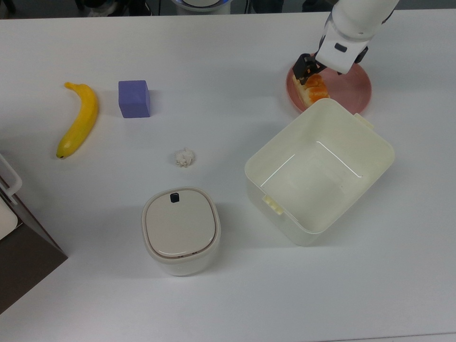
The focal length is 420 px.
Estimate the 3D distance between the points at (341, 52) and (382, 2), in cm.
12.1
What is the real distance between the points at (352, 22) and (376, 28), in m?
0.051
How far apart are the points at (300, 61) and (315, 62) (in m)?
0.030
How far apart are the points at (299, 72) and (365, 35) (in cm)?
17.9
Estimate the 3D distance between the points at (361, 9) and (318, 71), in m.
0.220
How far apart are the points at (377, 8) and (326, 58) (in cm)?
12.3
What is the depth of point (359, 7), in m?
0.658
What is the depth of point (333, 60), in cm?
74.1
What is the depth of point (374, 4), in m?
0.640
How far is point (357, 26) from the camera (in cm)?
69.9
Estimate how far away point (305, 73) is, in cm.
89.2
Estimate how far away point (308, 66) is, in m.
0.845
